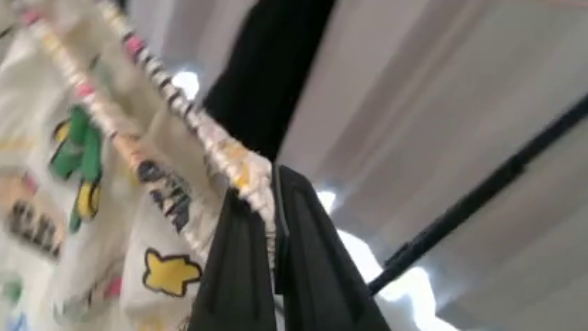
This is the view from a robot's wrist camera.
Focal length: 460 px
Find the depth of the point at column 519, row 212.

44.3 inches

Which is closest to the camera between the point at column 583, row 146 and the point at column 492, row 276?

the point at column 583, row 146

Find the distance between the point at column 584, row 311 and the point at column 519, row 212.

11.2 inches

